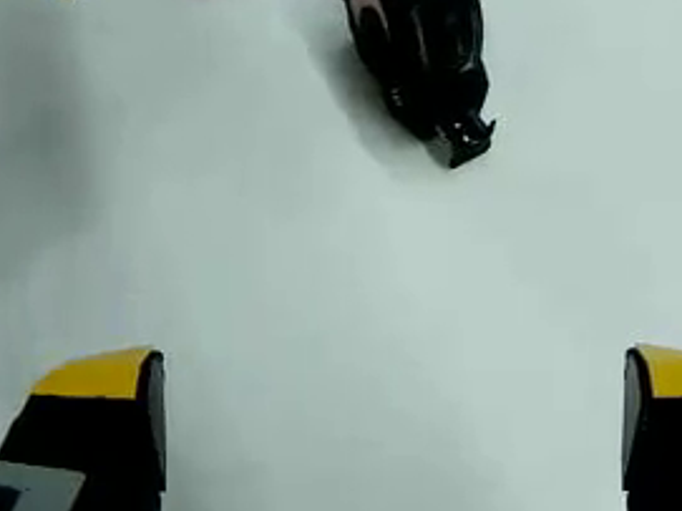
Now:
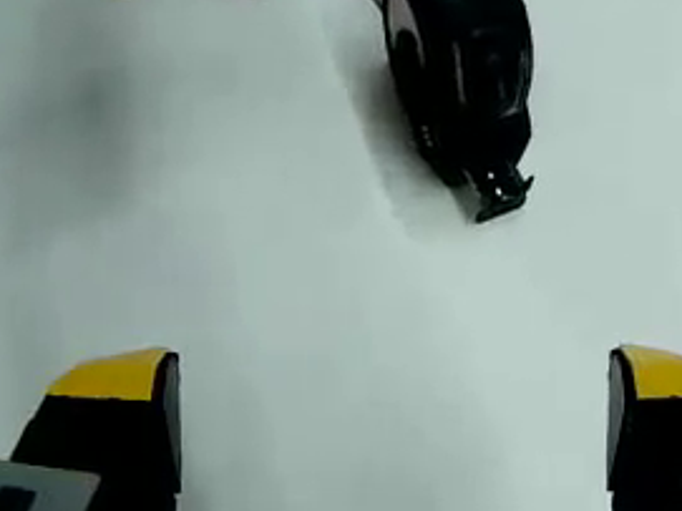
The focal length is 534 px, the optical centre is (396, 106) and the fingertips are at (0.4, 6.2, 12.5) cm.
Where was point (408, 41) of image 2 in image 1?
[372, 16]
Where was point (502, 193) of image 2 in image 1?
[470, 140]
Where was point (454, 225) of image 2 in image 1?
[430, 172]
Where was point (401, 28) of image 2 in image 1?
[364, 6]
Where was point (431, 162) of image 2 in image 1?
[403, 121]
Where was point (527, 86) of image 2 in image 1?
[480, 43]
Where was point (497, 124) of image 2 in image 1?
[457, 78]
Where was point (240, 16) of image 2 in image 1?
[208, 15]
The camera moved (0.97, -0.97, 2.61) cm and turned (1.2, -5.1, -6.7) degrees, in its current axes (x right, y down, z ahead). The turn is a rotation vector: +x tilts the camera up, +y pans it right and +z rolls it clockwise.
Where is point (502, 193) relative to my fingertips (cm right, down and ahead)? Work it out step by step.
Same point in image 1: (470, 140)
Lens distortion: small
Corrected for the turn = (470, 140) rotated by (-1.2, 5.1, 6.7) degrees = (514, 163)
Disparity in y = 163 - 193 = -30 px
Pixels from centre = 163 - 106 = 57 px
Depth = (focal length × move down - pixels from centre × move ahead) / disparity = (534 × (-0.97) - 57 × 2.61) / (-30) = (-517.98 - 148.77) / (-30) = -666.75 / (-30) = 22.2 cm
Right of the camera = (x - centre x) × depth / focal length = (502 - 396) × 22.2 / 534 = 4.4 cm
Down from the camera = (y - centre y) × depth / focal length = (193 - 106) × 22.2 / 534 = 3.6 cm
Offset = (right, down, depth) - fingertips = (4.4, 3.6, 22.2) - (0.4, 6.2, 12.5) = (4.0, -2.6, 9.7) cm
Would closing now pinch that exact spot? no
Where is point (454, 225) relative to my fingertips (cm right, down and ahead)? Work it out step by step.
Same point in image 1: (430, 172)
Lens distortion: too large to triangulate
Depth by eye ≈ 22.3 cm
Right of the camera = (x - centre x) × depth / focal length = (454 - 396) × 22.3 / 534 = 2.4 cm
Down from the camera = (y - centre y) × depth / focal length = (225 - 106) × 22.3 / 534 = 5.0 cm
Offset = (right, down, depth) - fingertips = (2.4, 5.0, 22.3) - (0.4, 6.2, 12.5) = (2.0, -1.2, 9.8) cm
Would closing now pinch that exact spot? no
